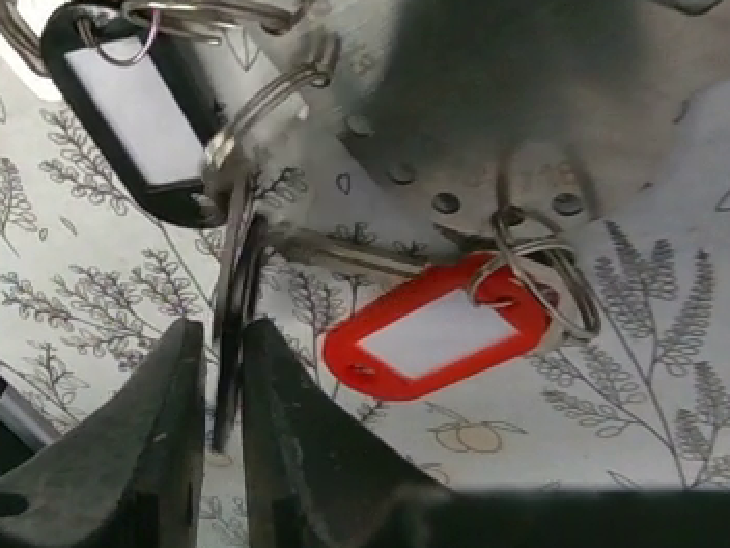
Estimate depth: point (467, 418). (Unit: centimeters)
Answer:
The camera is 18.5 cm from point (467, 418).
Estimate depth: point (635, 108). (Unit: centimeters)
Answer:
The camera is 12.5 cm from point (635, 108).
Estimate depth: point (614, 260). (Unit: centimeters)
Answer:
The camera is 14.6 cm from point (614, 260).
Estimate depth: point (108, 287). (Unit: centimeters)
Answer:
The camera is 18.3 cm from point (108, 287).
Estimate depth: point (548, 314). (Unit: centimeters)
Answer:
The camera is 15.5 cm from point (548, 314).
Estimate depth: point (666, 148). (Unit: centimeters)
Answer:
The camera is 12.9 cm from point (666, 148).
